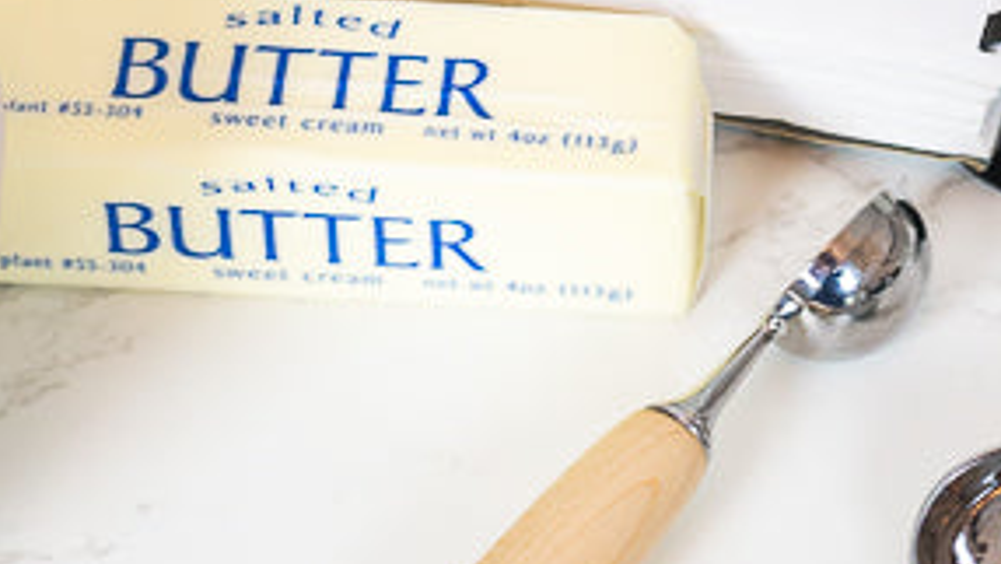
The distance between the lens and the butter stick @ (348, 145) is 78.6 centimetres.
